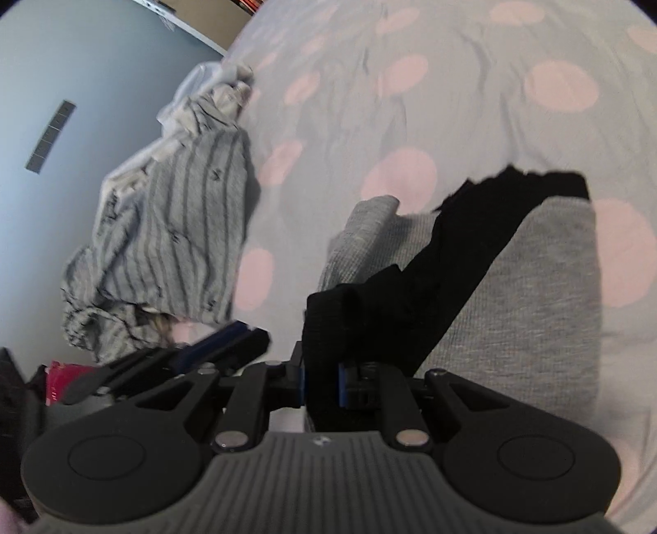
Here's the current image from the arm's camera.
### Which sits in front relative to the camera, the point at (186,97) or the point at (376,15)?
the point at (376,15)

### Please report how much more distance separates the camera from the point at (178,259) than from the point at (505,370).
8in

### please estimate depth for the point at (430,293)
6in

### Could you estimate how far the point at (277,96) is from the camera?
17in

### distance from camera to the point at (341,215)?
10in

